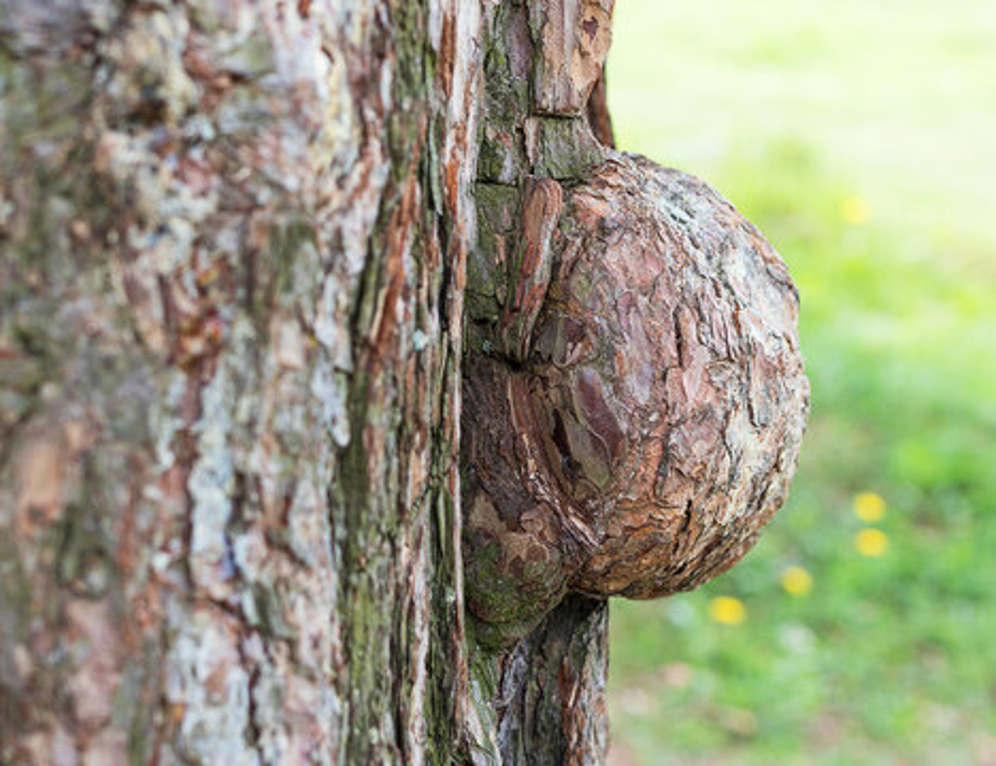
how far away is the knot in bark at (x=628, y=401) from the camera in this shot 56.5 centimetres
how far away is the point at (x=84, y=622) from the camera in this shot 44.8 centimetres
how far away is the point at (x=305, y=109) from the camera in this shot 45.7 centimetres
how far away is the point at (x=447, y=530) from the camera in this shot 53.5 centimetres
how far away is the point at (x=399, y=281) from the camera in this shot 49.0 centimetres
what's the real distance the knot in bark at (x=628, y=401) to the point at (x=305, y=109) 16.0 centimetres
